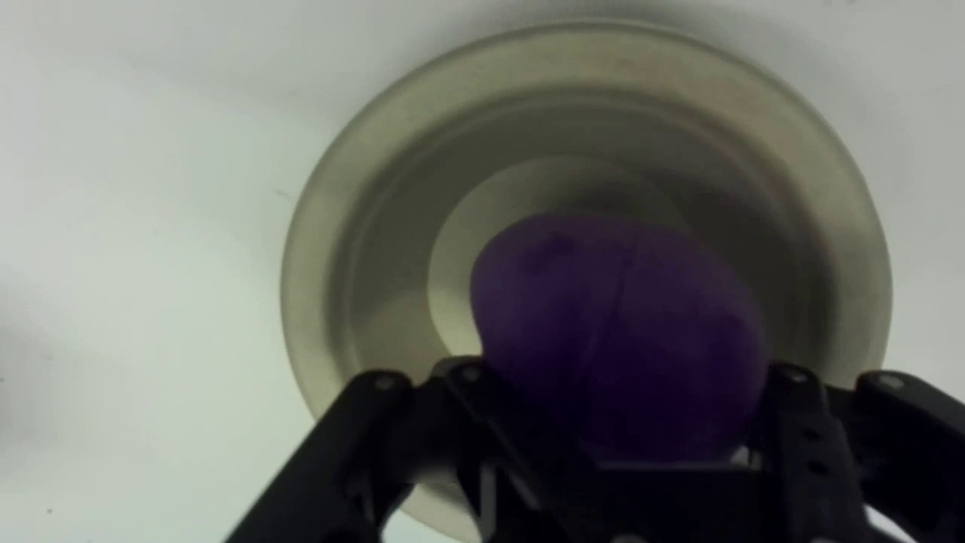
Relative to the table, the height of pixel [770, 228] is 2.6 cm.
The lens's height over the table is 17.2 cm.
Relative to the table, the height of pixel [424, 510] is 3.8 cm.
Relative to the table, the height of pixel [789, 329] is 3.0 cm.
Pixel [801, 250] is 3.2 cm above the table.
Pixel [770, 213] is 2.7 cm above the table.
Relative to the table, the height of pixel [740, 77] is 3.6 cm.
